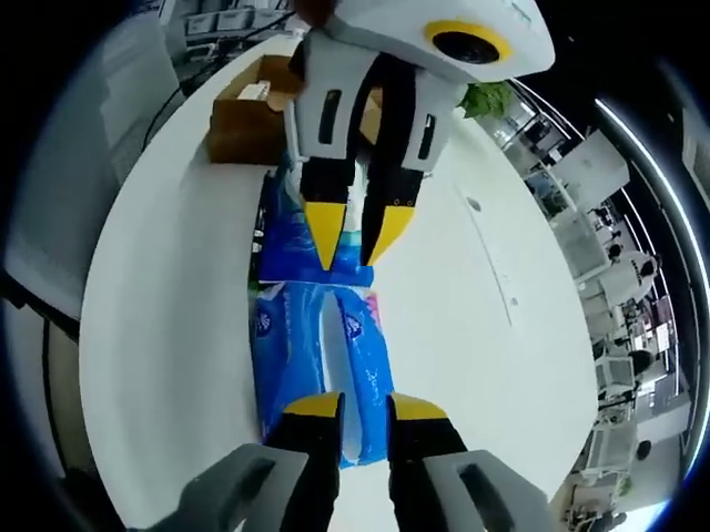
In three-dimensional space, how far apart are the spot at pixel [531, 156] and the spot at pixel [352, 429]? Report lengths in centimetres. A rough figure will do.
Roughly 625 cm in a straight line.
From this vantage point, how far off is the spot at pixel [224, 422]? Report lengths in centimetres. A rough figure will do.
Close to 14 cm.
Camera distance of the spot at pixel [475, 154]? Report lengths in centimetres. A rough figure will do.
It's 61 cm away.
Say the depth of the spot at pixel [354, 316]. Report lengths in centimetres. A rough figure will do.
I'd estimate 17 cm.
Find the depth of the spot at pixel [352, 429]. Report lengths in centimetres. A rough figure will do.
Around 13 cm.
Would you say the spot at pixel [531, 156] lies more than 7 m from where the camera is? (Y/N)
N
